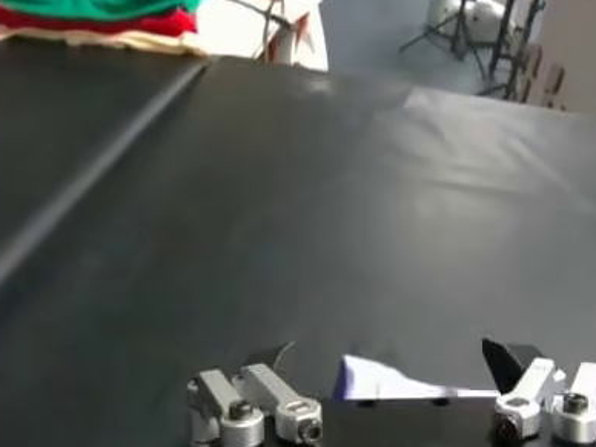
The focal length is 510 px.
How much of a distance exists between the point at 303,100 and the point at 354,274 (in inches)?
9.58

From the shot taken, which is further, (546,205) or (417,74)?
(417,74)

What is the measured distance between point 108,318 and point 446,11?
12.221 feet

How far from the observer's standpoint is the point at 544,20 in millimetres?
1640

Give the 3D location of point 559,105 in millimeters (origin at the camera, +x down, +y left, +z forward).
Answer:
(-364, -801, 1448)

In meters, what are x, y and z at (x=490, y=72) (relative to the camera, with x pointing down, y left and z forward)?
(-0.927, -1.185, 2.970)

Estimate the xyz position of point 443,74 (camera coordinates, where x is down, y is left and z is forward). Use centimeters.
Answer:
(-87.9, -85.8, 289.2)

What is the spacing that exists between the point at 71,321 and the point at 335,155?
229 mm

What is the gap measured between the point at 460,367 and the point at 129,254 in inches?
7.69

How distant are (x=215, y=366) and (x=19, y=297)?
110mm

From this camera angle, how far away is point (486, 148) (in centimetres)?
44.1

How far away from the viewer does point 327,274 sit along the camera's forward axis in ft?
0.983

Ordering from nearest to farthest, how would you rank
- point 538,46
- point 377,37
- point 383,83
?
point 383,83
point 538,46
point 377,37

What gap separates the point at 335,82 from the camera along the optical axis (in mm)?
532

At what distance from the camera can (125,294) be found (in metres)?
0.281

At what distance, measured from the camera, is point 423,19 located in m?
3.807

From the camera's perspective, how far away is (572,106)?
1.363 m

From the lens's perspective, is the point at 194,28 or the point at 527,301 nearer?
the point at 527,301

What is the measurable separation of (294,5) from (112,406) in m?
0.756

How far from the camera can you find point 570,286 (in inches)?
11.82

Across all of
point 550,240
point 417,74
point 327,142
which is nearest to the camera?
point 550,240

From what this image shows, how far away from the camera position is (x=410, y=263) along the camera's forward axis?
1.019 ft

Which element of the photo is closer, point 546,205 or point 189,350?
point 189,350
